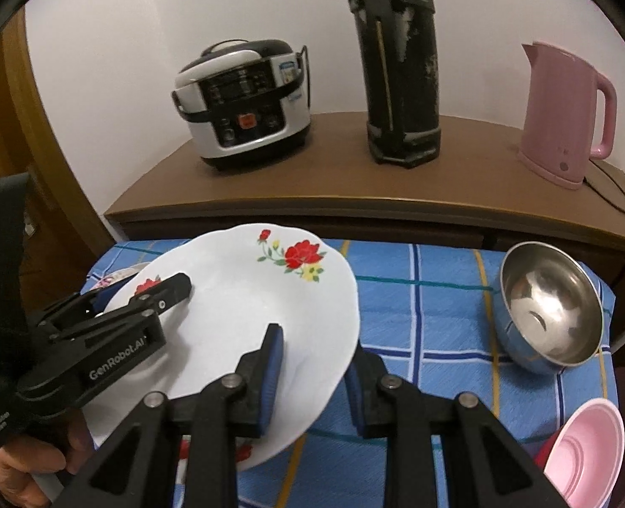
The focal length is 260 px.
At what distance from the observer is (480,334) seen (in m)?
0.193

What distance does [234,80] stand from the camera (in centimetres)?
28.9

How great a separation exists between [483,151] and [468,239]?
7.89 inches

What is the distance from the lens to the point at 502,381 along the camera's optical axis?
0.158 meters

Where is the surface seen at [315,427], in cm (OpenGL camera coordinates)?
(0.3, -13.4, -16.8)

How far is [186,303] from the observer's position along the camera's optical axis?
0.555 feet

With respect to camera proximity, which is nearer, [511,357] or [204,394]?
[204,394]

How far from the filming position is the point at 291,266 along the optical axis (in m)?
0.161

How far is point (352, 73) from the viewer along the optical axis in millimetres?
501

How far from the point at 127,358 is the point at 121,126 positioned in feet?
2.047

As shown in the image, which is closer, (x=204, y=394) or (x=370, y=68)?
(x=204, y=394)

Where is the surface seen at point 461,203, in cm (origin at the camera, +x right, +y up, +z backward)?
(16.9, 5.9, -25.7)

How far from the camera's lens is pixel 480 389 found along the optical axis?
15.9 centimetres

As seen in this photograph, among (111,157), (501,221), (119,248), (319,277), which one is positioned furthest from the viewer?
(111,157)

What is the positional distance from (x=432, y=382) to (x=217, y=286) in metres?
0.185

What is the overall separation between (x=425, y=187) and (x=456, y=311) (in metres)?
0.152

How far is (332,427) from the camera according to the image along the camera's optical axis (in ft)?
0.546
